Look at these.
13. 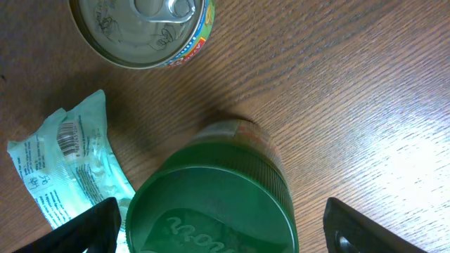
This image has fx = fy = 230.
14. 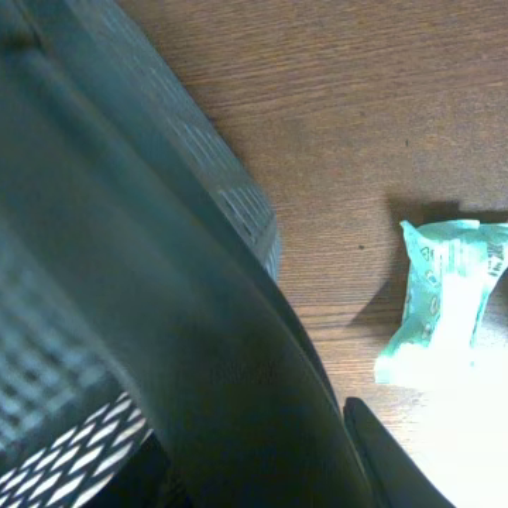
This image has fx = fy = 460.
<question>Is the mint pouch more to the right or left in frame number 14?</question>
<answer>right</answer>
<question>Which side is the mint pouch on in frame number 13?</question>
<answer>left</answer>
